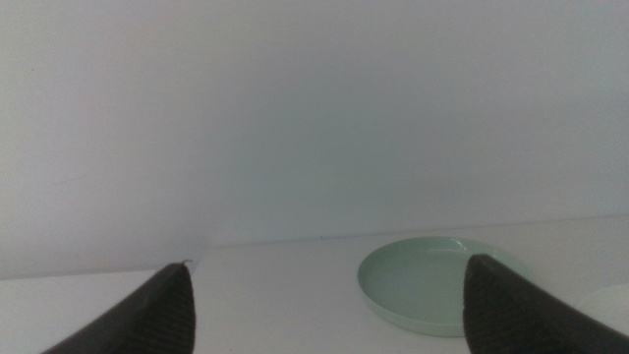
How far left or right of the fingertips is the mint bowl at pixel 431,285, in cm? Maybe 13.0 centimetres right.
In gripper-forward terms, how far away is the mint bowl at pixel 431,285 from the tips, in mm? Still 329 millimetres.
